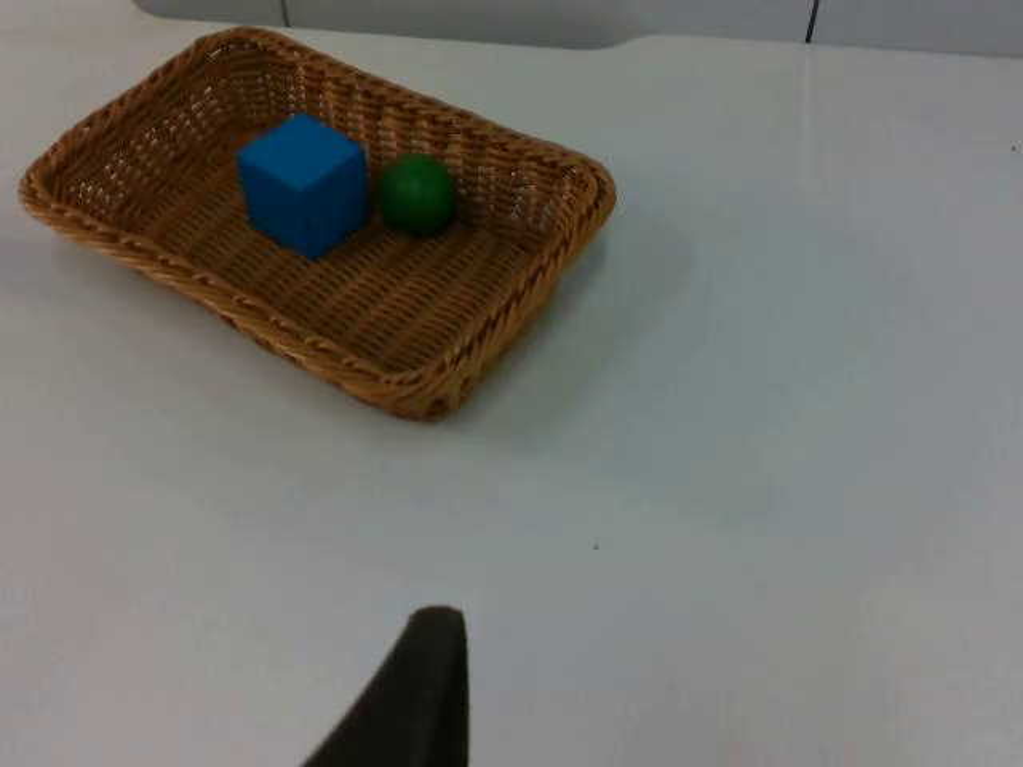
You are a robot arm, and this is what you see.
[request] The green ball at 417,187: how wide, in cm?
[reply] 4.3cm.
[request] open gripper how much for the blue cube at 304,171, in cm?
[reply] 8.0cm.
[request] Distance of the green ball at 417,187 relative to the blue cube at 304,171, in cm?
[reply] 6.2cm.
